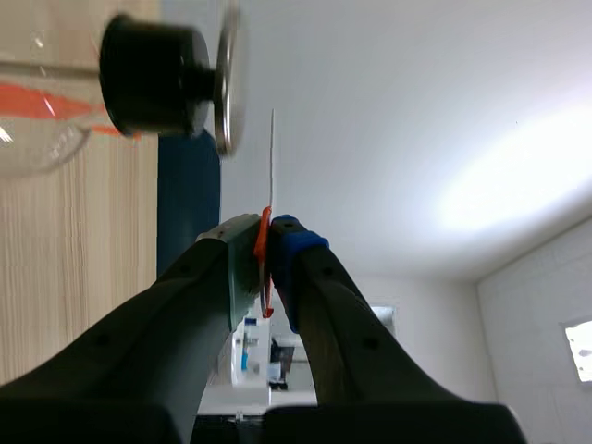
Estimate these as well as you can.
<question>Compute the depth of the point at (508, 282) in camera coordinates. Round it. Tell me briefly.</question>
<answer>About 249 centimeters from the camera.</answer>
<question>Compute the depth of the point at (321, 264) in camera coordinates. Round it. Tell me briefly.</question>
<answer>About 10 centimeters from the camera.</answer>
<question>Compute the depth of the point at (565, 61) in camera coordinates. Round it. Tell me briefly.</question>
<answer>About 107 centimeters from the camera.</answer>
